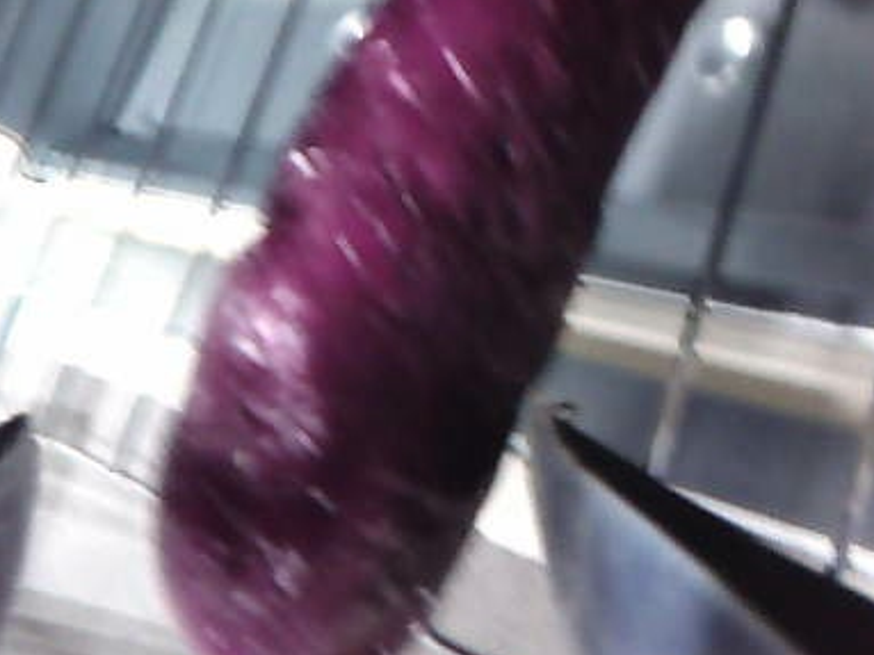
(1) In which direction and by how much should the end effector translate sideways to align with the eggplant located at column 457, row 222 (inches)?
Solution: 0.7 in right
